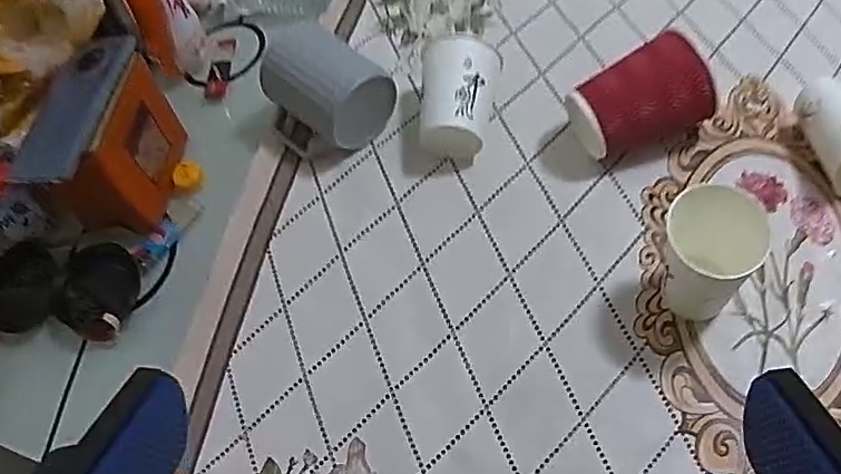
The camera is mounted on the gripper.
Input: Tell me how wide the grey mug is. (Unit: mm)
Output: around 76 mm
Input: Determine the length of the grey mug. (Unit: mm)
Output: around 127 mm
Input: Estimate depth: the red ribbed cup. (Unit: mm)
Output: around 526 mm
